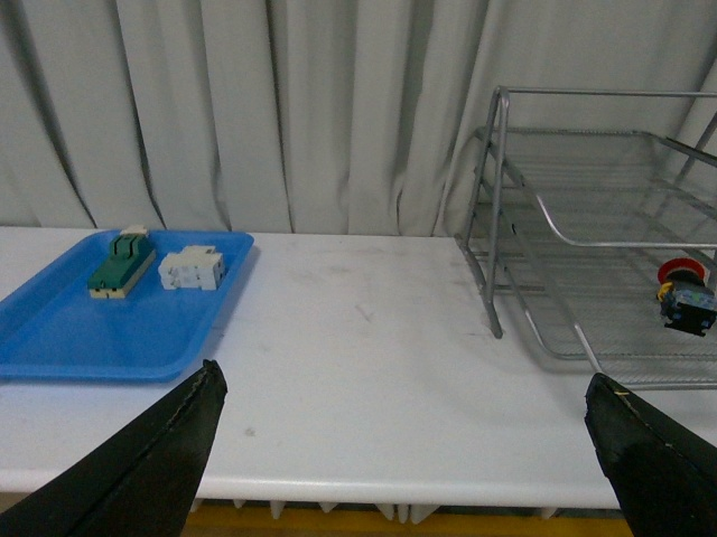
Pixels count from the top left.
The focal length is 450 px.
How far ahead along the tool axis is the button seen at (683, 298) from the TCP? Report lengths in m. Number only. 0.250
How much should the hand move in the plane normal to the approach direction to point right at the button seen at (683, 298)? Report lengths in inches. 11.0 right, 5.6 down
